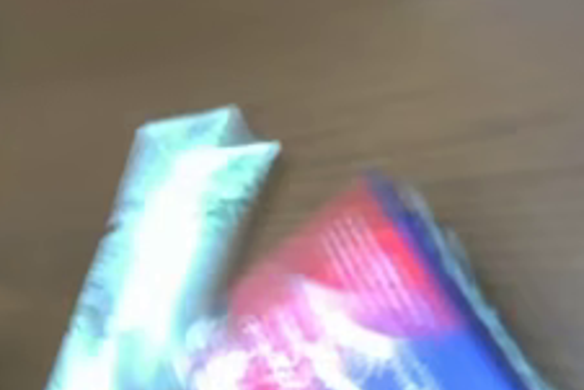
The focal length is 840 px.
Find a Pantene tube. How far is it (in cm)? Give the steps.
Location: (200, 164)
Endpoints: (87, 280), (193, 320)
Apparent size = √((193 − 87)² + (320 − 280)²) = 113 px
Physical size ≈ 6.0 cm
Distance from the camera = focal length × physical size / apparent size = 840 × 6.0 / 113 = 44.6 cm
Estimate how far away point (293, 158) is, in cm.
45.6
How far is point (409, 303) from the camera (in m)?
0.307
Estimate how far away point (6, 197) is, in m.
0.623
